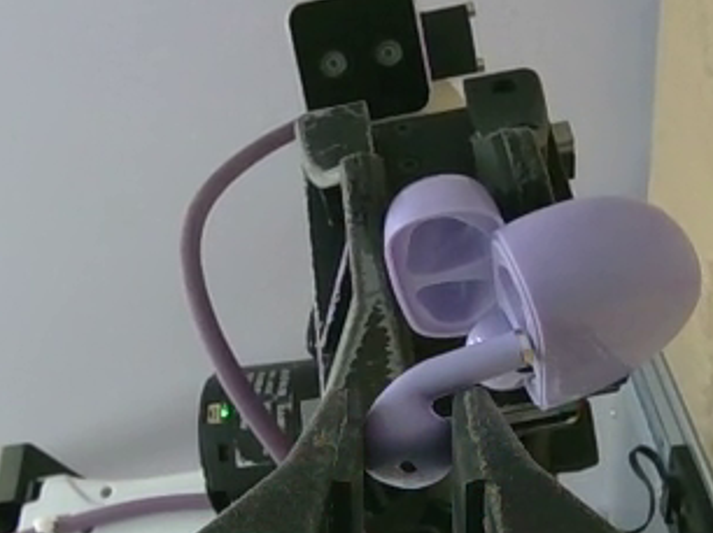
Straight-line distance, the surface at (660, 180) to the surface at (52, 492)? 0.447 meters
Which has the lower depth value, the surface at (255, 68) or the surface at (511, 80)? The surface at (511, 80)
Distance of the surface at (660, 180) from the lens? 0.639 meters
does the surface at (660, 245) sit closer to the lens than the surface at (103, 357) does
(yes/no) Yes
